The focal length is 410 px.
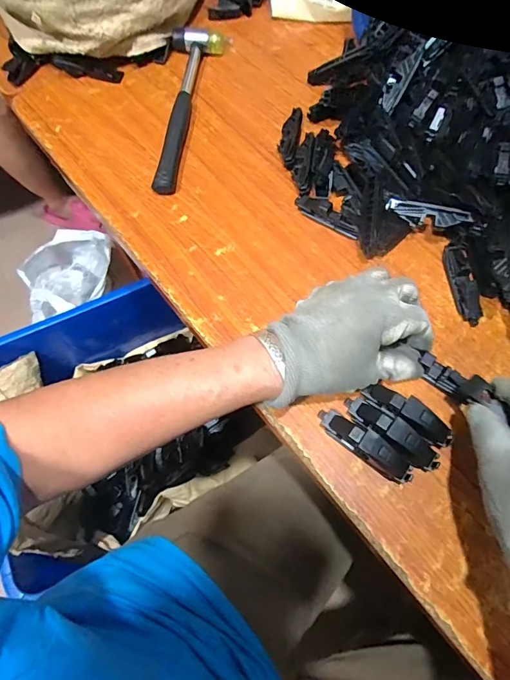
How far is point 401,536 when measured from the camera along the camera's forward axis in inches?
12.15

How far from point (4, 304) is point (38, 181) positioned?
15.34 inches

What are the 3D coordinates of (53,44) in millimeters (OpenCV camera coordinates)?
(-236, -347, 485)

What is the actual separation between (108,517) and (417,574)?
24.46 inches

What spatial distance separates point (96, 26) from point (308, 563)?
614 millimetres

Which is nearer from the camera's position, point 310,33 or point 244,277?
point 244,277

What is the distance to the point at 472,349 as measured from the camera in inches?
14.31

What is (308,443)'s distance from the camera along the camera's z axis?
33.8 centimetres

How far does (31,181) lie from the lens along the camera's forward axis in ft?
3.143

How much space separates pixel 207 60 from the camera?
0.512m

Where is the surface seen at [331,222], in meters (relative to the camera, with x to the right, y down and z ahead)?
(0.077, -0.118, 0.414)

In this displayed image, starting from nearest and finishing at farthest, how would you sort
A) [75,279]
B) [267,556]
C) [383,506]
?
[383,506] < [267,556] < [75,279]

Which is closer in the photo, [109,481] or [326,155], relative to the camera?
[326,155]

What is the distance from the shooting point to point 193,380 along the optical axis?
300mm

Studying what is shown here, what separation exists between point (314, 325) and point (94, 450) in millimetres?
179

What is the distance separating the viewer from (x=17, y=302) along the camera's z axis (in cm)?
118.7

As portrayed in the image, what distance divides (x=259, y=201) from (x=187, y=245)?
0.090m

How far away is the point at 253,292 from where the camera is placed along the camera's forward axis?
1.289ft

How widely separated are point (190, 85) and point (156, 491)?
63.9 cm

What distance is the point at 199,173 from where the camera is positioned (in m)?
0.448

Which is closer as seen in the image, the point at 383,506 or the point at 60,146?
the point at 383,506

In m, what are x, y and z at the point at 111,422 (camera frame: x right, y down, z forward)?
(-0.099, 0.056, 0.285)

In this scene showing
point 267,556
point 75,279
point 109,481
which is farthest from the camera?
point 75,279
